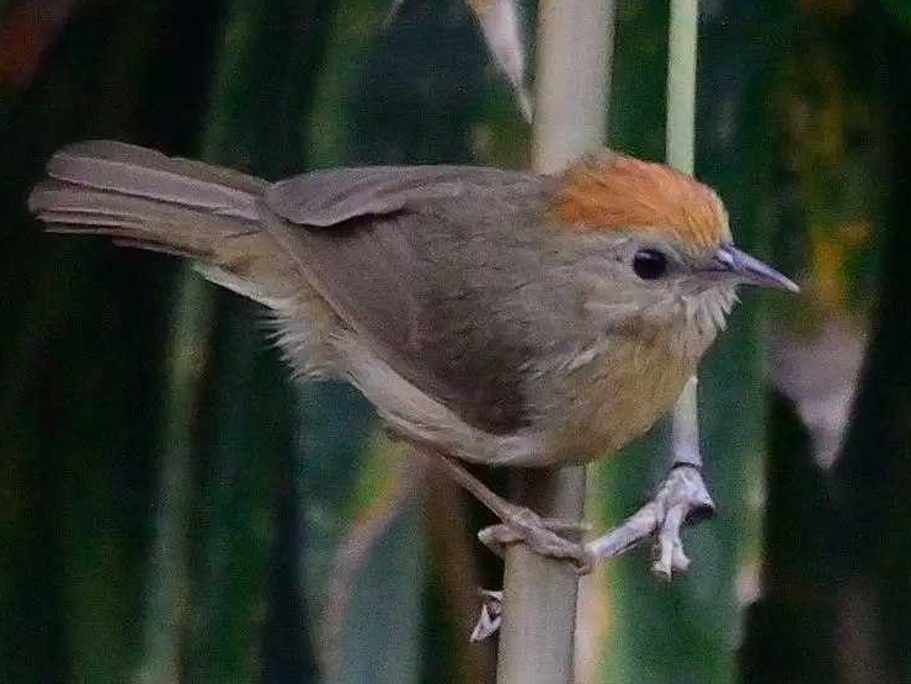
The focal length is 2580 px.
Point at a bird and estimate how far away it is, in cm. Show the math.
Location: (448, 293)
Edges: (28, 199), (708, 346)
Size in the image = √((708 - 28)² + (346 - 199)²) = 696 px
True size ≈ 9.8 cm
Depth = focal length × true size / size in the image = 2580 × 9.8 / 696 = 36.3 cm
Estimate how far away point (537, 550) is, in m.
0.309
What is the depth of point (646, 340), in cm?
34.9
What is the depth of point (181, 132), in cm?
43.4
